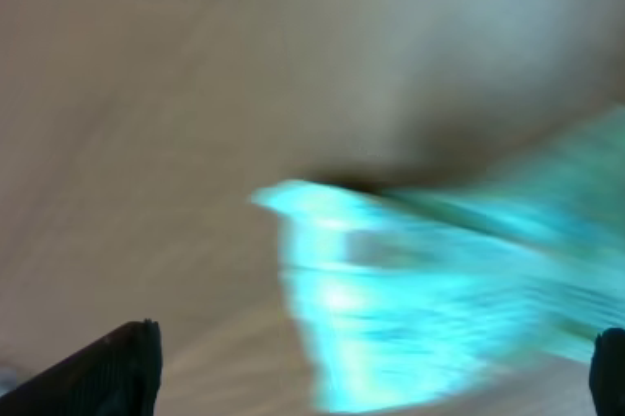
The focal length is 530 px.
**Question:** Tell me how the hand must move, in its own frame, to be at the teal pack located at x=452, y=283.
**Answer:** right: 1.1 in, down: 2.0 in, forward: 3.4 in

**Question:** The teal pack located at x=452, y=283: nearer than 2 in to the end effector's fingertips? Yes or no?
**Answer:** no

